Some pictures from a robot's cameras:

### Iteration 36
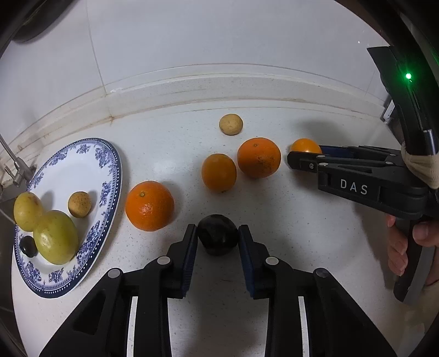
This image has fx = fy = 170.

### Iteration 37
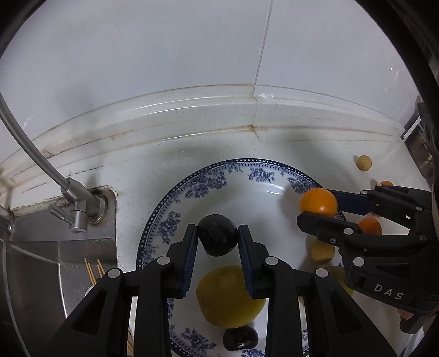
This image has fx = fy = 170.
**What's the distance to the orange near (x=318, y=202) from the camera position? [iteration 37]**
about 11.7 centimetres

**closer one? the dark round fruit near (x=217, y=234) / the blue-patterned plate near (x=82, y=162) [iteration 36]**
the dark round fruit

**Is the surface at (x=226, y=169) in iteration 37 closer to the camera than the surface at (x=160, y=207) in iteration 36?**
nope

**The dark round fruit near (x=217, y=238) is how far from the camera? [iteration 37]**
about 10.6 centimetres

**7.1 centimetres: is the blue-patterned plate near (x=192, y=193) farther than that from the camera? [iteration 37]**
yep

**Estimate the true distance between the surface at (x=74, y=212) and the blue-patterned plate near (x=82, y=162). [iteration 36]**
about 8.9 centimetres

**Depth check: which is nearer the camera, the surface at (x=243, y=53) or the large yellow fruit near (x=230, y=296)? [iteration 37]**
the large yellow fruit near (x=230, y=296)

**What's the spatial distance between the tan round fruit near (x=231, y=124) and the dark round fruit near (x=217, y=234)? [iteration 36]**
about 12.8 centimetres

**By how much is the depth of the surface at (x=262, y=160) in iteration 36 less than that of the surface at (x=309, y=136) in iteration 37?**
9.2 centimetres

